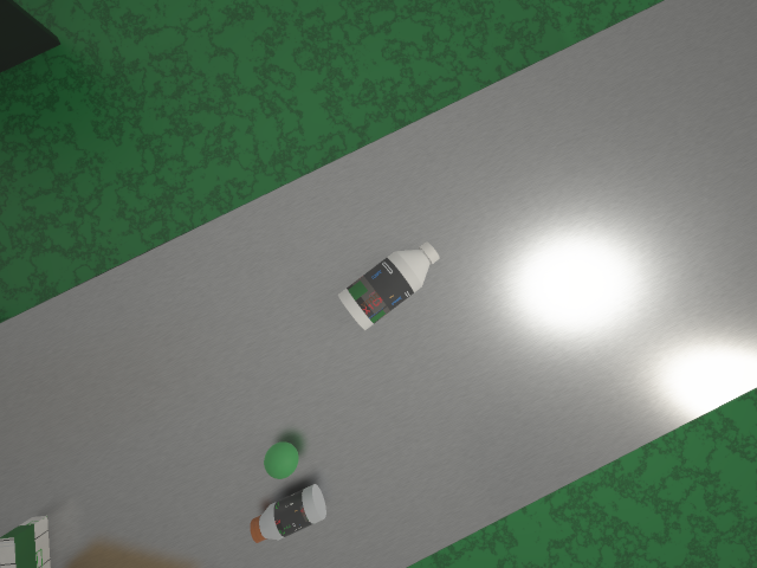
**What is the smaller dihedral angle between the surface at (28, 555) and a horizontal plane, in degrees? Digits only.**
90

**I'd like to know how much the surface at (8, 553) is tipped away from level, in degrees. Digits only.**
1

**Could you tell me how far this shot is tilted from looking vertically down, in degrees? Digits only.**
2

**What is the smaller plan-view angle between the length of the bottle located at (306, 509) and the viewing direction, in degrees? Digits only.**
62

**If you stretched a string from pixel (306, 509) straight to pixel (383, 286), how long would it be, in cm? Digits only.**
31.0

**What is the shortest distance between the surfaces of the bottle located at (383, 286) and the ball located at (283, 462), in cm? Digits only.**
19.0

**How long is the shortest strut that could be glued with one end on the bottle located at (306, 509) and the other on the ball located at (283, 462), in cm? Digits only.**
2.7

